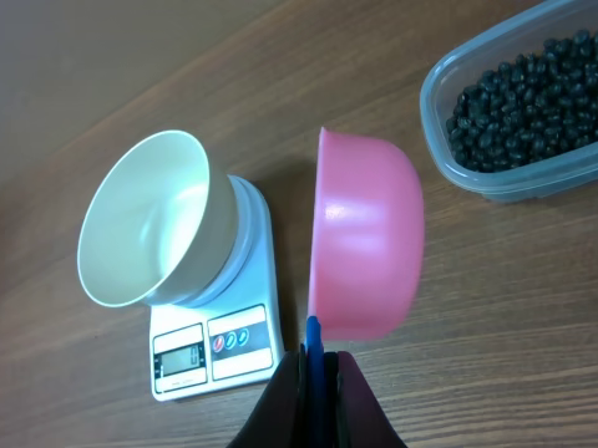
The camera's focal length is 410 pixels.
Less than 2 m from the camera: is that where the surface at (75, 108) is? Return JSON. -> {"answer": true}
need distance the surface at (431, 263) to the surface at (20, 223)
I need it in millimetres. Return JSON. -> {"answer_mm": 728}
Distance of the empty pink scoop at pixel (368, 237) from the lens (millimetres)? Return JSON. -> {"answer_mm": 101}
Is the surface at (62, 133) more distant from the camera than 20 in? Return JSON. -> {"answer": true}
